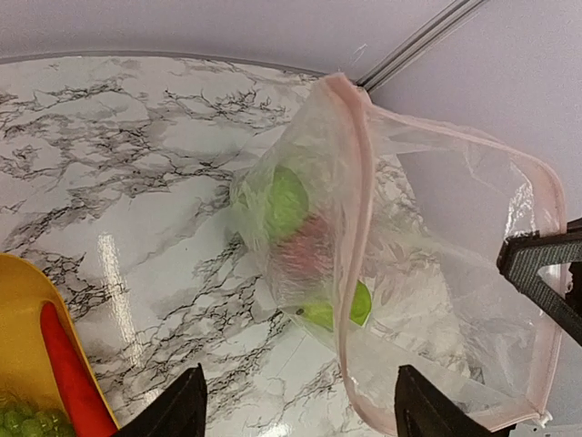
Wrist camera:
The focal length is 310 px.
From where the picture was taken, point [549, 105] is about thirty-nine centimetres away.
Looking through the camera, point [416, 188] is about sixty-one centimetres away.
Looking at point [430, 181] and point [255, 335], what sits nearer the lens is point [255, 335].
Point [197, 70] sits forty-one centimetres from the camera.
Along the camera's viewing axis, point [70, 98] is twenty-eight centimetres out.
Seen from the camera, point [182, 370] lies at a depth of twenty-seven centimetres.
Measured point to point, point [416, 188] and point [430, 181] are three centimetres apart.
